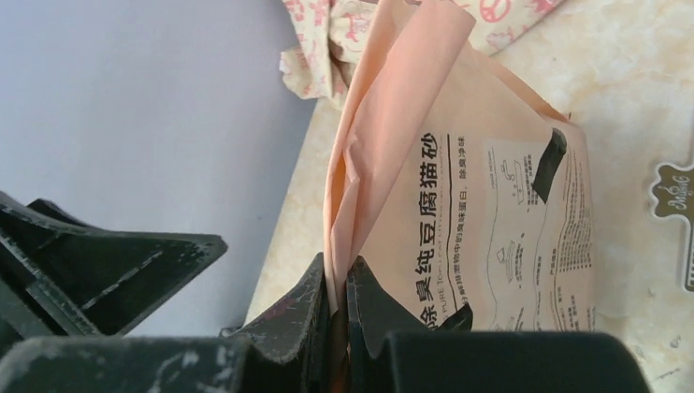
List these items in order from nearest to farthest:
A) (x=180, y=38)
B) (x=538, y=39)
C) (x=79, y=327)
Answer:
(x=79, y=327), (x=538, y=39), (x=180, y=38)

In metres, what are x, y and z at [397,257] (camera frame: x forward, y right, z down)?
(0.156, 0.019, 0.024)

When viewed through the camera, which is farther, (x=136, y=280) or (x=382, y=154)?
(x=136, y=280)

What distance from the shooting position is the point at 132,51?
0.492 m

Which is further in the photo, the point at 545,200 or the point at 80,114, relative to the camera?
the point at 80,114

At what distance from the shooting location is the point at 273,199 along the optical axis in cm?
69.8

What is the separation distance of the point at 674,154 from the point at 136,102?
569 millimetres

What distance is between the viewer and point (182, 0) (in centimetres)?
51.1

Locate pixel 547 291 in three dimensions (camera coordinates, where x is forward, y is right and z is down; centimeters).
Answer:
(25.5, 12.9, 6.1)

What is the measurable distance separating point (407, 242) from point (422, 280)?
0.063 feet

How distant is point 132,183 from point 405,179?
0.491 m

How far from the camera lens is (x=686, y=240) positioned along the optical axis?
0.988 ft

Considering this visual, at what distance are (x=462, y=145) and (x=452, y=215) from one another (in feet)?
0.107

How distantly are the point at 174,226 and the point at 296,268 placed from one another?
7.49 inches

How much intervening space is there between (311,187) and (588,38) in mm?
386

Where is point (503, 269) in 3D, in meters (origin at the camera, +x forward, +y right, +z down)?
(0.216, 0.085, 0.039)

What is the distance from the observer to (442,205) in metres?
0.175

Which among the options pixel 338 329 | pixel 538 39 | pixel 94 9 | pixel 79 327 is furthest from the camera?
pixel 94 9

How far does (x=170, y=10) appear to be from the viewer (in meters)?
0.506

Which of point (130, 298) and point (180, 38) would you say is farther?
point (180, 38)

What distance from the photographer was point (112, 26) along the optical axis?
0.471 metres

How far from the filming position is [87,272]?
0.215 m

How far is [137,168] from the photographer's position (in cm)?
53.8
